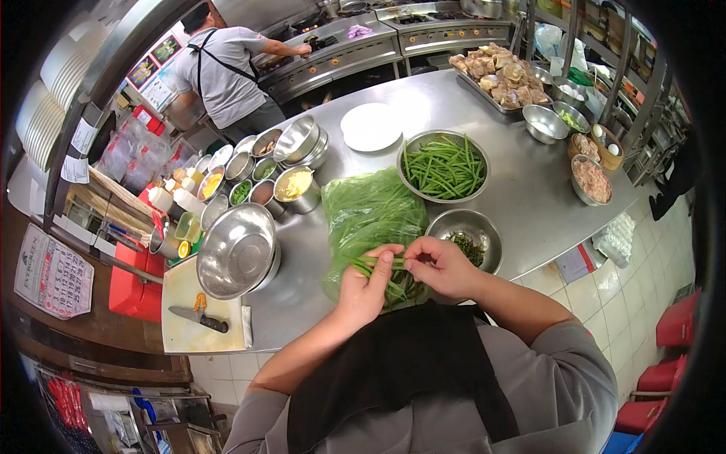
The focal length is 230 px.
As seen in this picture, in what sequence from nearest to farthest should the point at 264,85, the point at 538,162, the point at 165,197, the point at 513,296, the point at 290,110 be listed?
1. the point at 513,296
2. the point at 538,162
3. the point at 165,197
4. the point at 264,85
5. the point at 290,110

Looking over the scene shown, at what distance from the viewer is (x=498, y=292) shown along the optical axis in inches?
11.22

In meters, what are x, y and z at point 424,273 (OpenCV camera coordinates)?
(0.102, 0.059, 0.323)

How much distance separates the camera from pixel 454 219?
0.494 m

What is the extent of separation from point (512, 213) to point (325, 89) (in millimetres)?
1816

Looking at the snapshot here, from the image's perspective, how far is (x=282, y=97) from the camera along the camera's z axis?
1.576 meters

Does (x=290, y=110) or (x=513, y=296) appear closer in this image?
(x=513, y=296)

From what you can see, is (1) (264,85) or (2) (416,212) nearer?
(2) (416,212)

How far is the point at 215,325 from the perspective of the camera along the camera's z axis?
53.2 cm

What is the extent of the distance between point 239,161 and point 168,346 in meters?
0.742

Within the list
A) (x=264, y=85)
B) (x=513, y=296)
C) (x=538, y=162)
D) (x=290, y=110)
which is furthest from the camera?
(x=290, y=110)

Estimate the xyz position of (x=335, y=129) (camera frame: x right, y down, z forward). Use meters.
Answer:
(-0.069, -0.372, 0.781)

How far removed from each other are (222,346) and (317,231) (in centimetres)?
45.8

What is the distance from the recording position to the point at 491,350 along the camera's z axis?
0.661 ft

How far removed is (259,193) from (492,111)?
0.851m

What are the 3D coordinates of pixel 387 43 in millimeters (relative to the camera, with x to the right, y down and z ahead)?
(250, -1423, 1314)

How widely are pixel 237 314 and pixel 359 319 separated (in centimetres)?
42.8

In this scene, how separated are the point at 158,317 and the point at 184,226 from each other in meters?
0.411

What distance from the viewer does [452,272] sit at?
11.98 inches

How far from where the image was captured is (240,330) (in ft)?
1.769

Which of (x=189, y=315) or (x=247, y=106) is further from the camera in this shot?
(x=247, y=106)

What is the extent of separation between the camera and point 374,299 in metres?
0.312

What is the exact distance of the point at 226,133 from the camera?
1.213 metres
